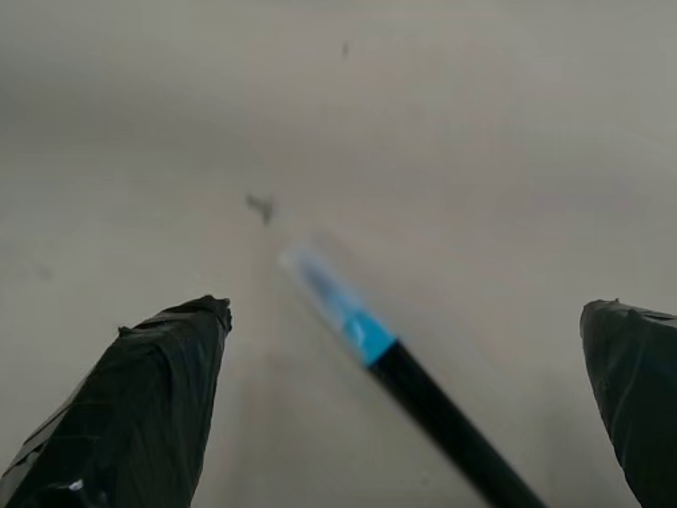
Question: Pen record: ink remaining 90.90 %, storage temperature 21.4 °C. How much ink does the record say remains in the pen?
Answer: The record says 90.90 % of the ink remains.

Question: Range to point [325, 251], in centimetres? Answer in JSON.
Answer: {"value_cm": 13.9}

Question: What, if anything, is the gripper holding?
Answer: Nothing; its jaws are open.

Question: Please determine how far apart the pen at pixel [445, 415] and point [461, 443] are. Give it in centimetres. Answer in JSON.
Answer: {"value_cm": 0.8}

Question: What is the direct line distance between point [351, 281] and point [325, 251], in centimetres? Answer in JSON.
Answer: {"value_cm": 1.0}

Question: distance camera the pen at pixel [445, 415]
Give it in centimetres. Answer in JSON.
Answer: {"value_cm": 12.9}

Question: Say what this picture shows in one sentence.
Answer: A black pen with a bright blue section and a clear tip lies on a pale surface between two open, dark-wrapped gripper jaws.

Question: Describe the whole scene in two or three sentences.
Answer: A plain greyish-white surface with a few small dark marks fills the view. A black and blue pen with a clear end lies diagonally across it, running off the bottom edge. Two gripper jaws wrapped in dark material stand open at the lower left and right.

